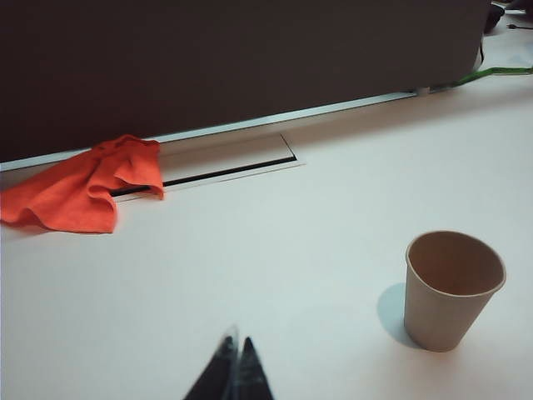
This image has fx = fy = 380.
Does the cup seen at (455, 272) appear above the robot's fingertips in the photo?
yes
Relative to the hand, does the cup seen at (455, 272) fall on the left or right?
right
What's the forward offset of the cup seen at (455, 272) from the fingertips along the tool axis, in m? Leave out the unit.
0.210
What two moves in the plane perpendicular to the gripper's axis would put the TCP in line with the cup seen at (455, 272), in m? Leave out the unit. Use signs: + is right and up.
0.175, -0.148
